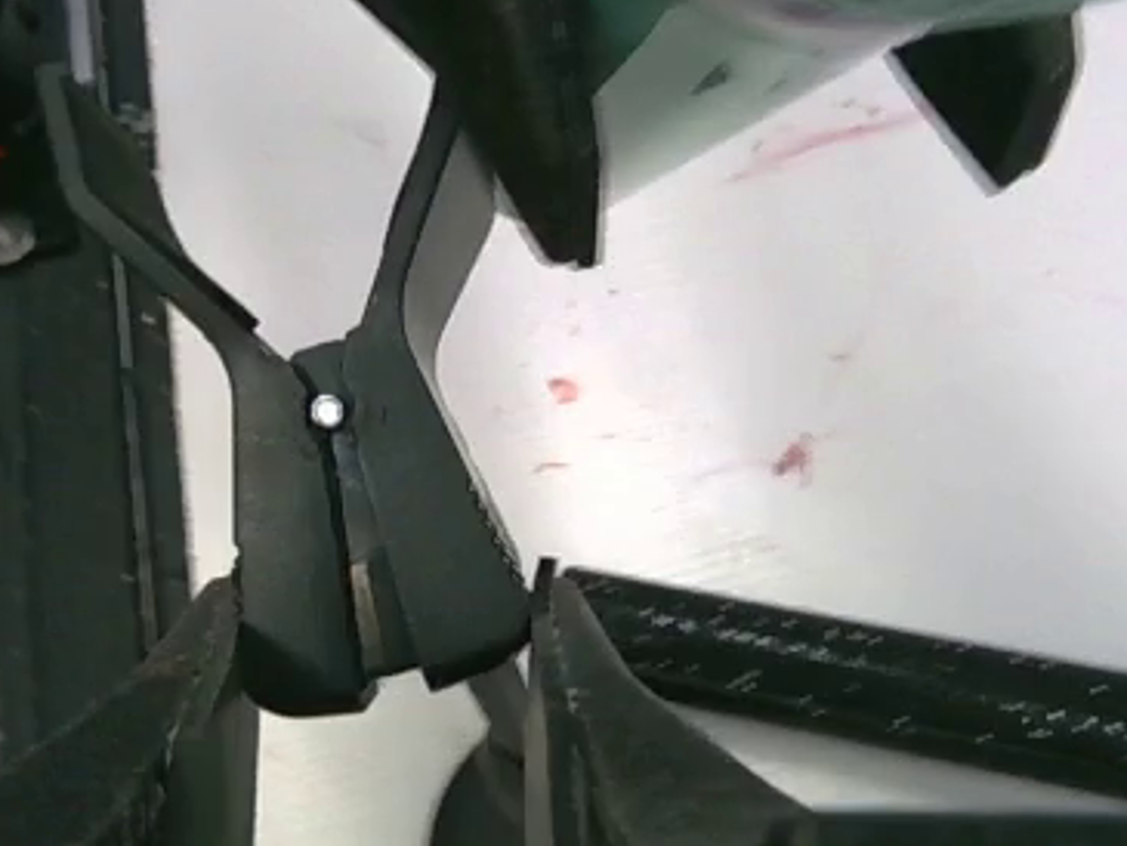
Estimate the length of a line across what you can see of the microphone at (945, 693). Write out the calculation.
Physical size ≈ 3.6 cm
Edges: (936, 758), (954, 642)
Size in the image = sqrt((954 - 936)^2 + (758 - 642)^2) = 117 px
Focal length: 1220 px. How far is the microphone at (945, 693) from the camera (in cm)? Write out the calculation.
Depth = focal length * physical size / size in the image = 1220 * 3.6 / 117 = 37.5 cm
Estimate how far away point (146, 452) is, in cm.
50.6
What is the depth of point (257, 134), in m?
0.58
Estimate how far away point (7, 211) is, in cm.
57.5
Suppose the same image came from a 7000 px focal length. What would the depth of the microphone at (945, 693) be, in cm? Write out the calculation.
Depth = focal length * physical size / size in the image = 7000 * 3.6 / 117 = 215.4 cm
